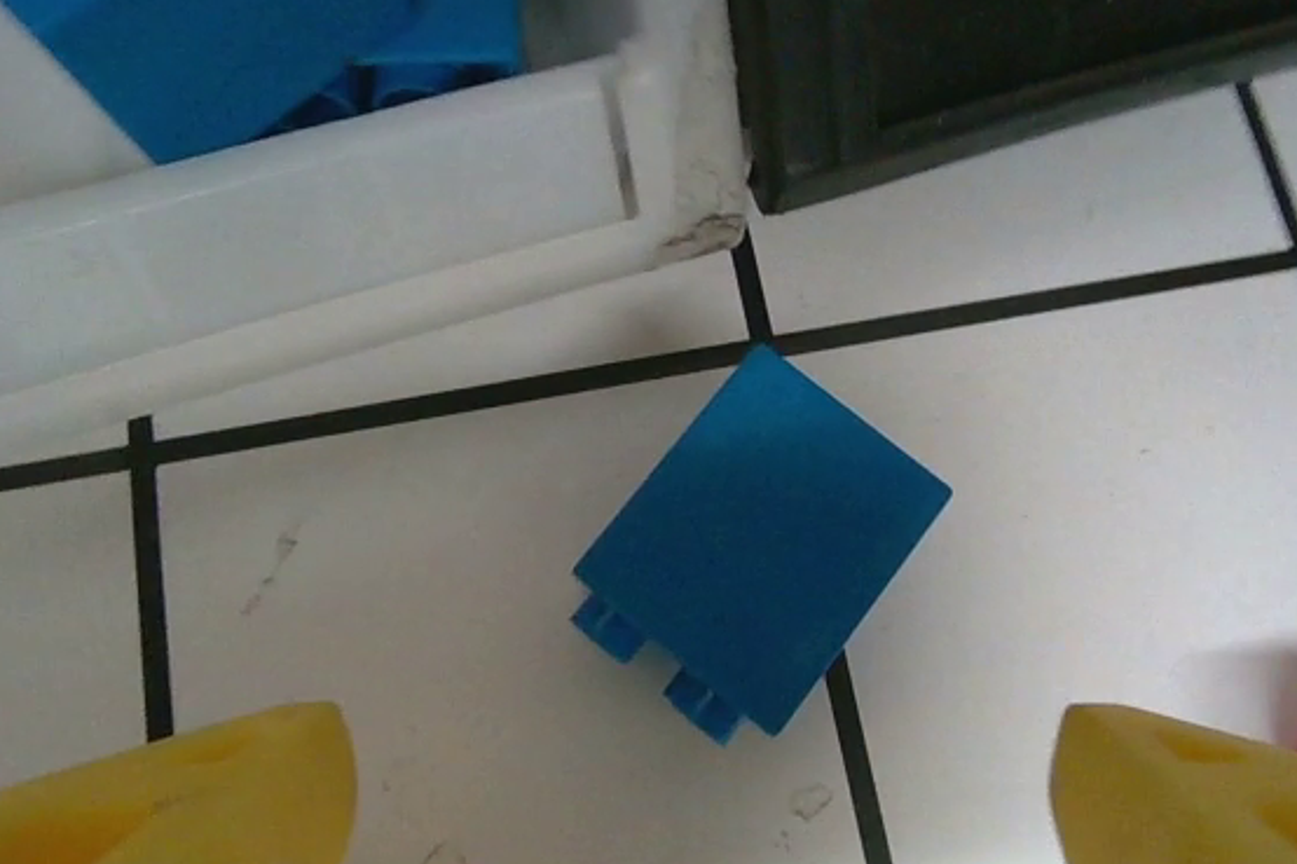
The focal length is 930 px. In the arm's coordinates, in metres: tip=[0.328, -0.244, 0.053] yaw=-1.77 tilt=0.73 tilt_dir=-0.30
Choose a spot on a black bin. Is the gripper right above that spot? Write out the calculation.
Black bin: pixel (996, 57)
Going straight down, the gripper lands at: (676, 728)
Gap right in the picture ≈ 0.040 m
Gap up in the picture ≈ 0.086 m
Picture right, in the arm's axes = (cos(yaw), sin(yaw)) = (cos(-1.77), sin(-1.77)) = (-0.198, -0.980)
Picture up, in the arm's axes = (-sin(yaw), cos(yaw)) = (0.980, -0.198)
Move = gap right * picture right + gap up * picture up = 0.040 * (-0.198, -0.980) + 0.086 * (0.980, -0.198) = (0.076, -0.056) m
New position = tip + move = (0.328, -0.244) + (0.076, -0.056) = (0.404, -0.300) m
Distance to move = sqrt(0.076^2 + (-0.056)^2) = 0.094 m
Lined up (within 0.02 m)? 0.094 >= 0.02, so no
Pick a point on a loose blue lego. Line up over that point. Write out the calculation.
Loose blue lego: pixel (759, 539)
Going straight down, the gripper lands at: (676, 728)
Gap right in the picture ≈ 0.009 m
Gap up in the picture ≈ 0.024 m
Picture right, in the arm's axes = (cos(yaw), sin(yaw)) = (cos(-1.77), sin(-1.77)) = (-0.198, -0.980)
Picture up, in the arm's axes = (-sin(yaw), cos(yaw)) = (0.980, -0.198)
Move = gap right * picture right + gap up * picture up = 0.009 * (-0.198, -0.980) + 0.024 * (0.980, -0.198) = (0.022, -0.014) m
New position = tip + move = (0.328, -0.244) + (0.022, -0.014) = (0.350, -0.258) m
Distance to move = sqrt(0.022^2 + (-0.014)^2) = 0.026 m
Already lined up (within 0.02 m)? 0.026 >= 0.02, so no
